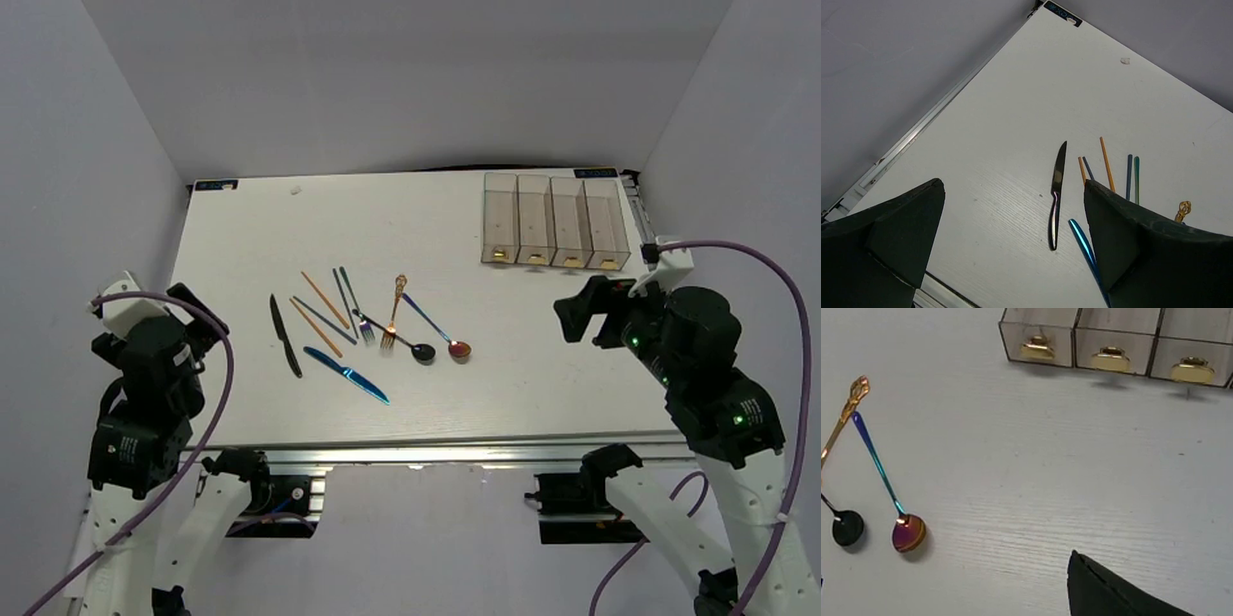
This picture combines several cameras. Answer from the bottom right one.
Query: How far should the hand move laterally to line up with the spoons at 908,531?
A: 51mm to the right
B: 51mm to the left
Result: B
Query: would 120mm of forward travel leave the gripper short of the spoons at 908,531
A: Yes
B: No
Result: A
